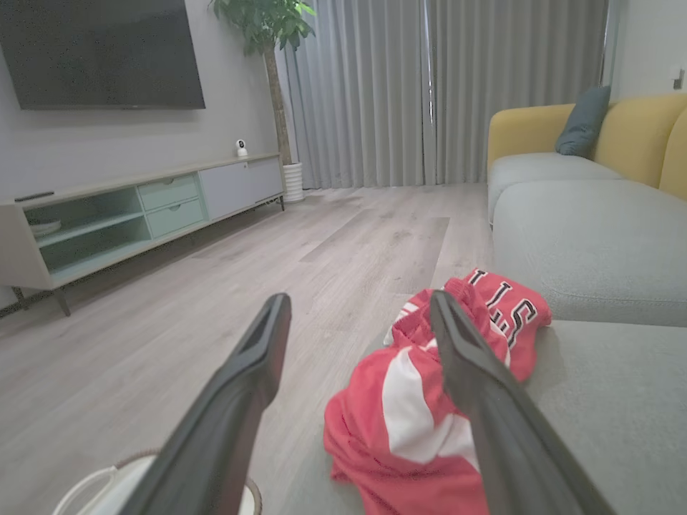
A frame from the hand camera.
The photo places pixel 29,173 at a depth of 1.68 m.
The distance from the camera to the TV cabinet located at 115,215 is 1.89 m.
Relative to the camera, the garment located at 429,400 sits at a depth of 0.25 m.
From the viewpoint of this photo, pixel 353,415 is 0.29 m away.
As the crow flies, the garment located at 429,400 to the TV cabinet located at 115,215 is 2.10 m.
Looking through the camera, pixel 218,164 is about 2.42 m away.
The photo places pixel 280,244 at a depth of 2.26 m.
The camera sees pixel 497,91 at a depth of 3.33 m.
